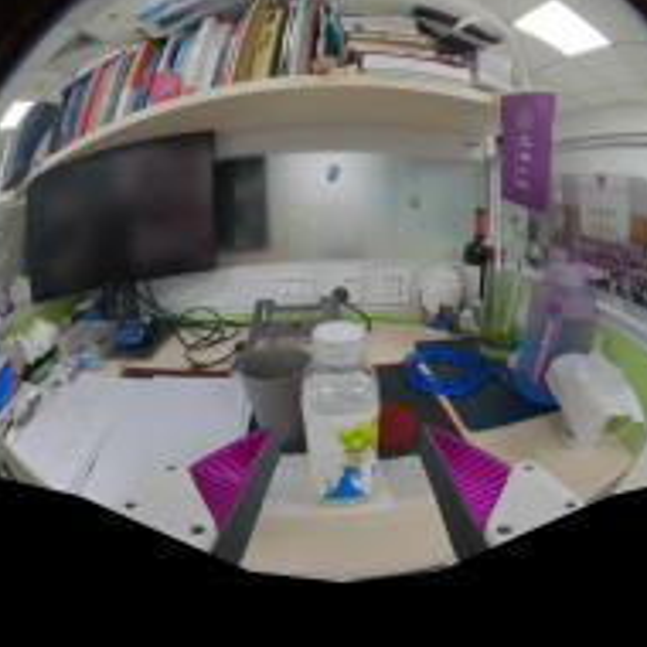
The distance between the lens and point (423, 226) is 26.1 inches.
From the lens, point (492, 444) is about 12.1 inches away.
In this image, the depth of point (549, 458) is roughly 10.0 inches.
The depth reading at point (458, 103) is 14.1 inches.
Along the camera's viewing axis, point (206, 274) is 26.6 inches out.
